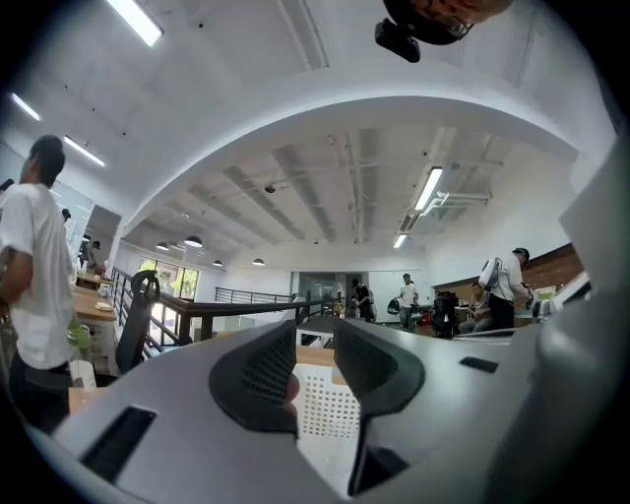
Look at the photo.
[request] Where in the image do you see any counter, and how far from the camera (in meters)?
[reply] x=312, y=354, 0.91 m
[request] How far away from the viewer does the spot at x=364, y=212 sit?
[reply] ~4.25 m.
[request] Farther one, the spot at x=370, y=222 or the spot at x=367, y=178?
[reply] The spot at x=370, y=222.
